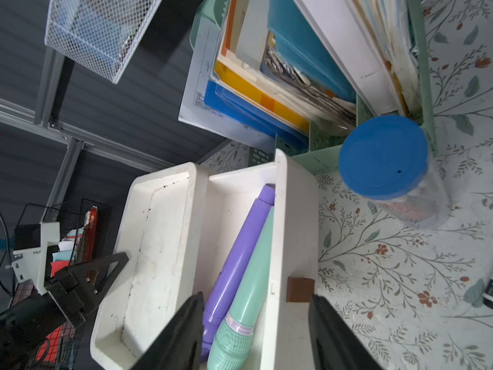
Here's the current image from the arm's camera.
What lateral offset do the fingertips have to make up to be aligned with the black cap at [490, 304]? Answer: Right 259 millimeters
Does the teal microphone appear on the right-hand side relative to the gripper? True or false? Answer: False
What's the image-vertical offset of the teal microphone from the gripper's line in the wrist camera? Answer: Down 169 millimeters
i need the depth for the teal microphone Answer: Roughly 243 millimeters
fingertips to the black cap at [490, 304], forward component along the approach axis only? Answer: Roughly 98 millimeters
